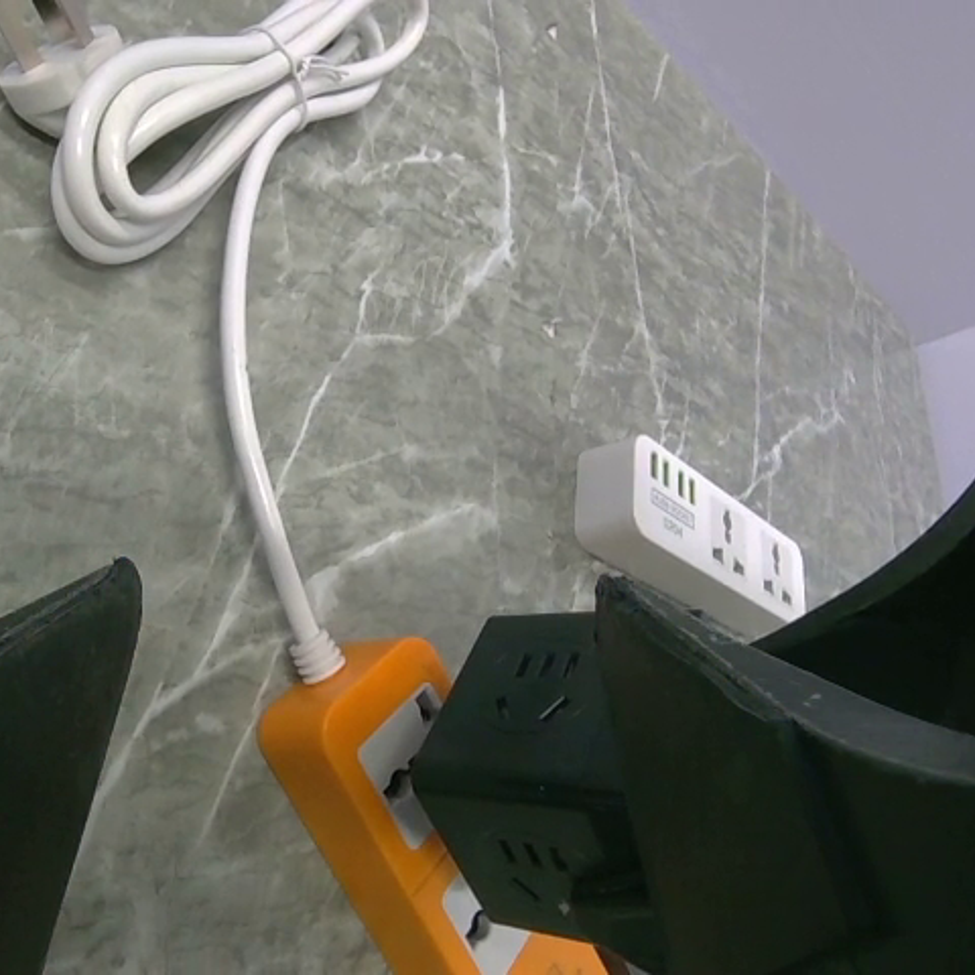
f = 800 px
Please say whether the orange power strip near [413, 902] appears left or right of the white power strip near [653, 516] in the photo.
Answer:
left
When the white power strip near [653, 516] is moved over to the orange power strip near [413, 902], does it end up farther from the camera or closer to it?
Answer:
closer
Up or down: where is the orange power strip near [413, 902] in the image relative to the white power strip near [653, 516]?
Answer:
down
